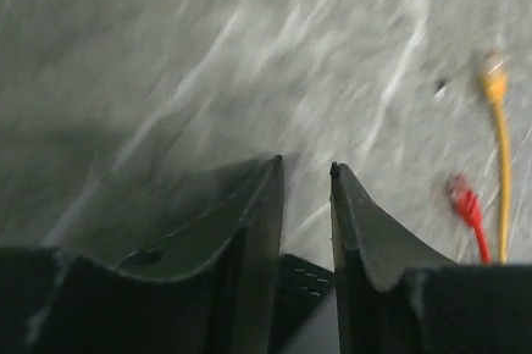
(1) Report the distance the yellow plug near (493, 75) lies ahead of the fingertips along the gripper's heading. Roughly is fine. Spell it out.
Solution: Eleven centimetres
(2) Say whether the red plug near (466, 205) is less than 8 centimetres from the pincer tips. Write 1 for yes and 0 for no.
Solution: 0
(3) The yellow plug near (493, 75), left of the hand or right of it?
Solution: Right
